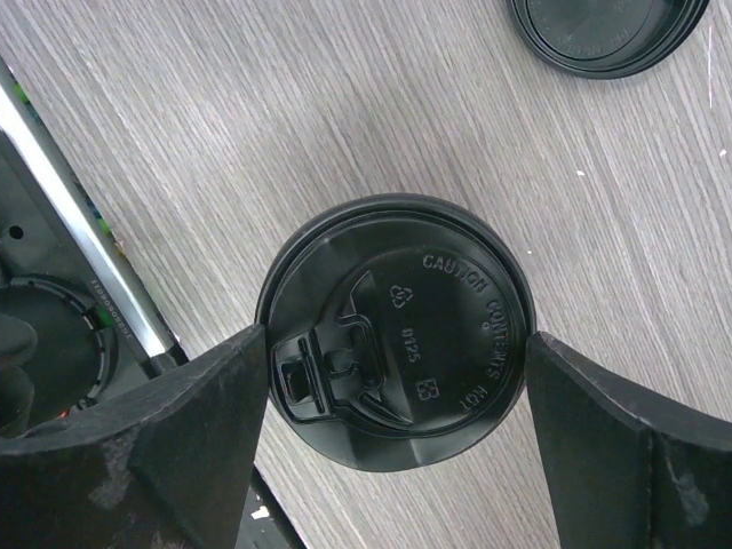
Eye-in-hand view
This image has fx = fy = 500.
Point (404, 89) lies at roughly 23 cm from the camera.
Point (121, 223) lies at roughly 25 cm from the camera.
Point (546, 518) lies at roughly 27 cm from the camera.
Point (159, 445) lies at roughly 8 cm from the camera.
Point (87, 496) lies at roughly 6 cm from the camera.
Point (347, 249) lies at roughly 14 cm from the camera.
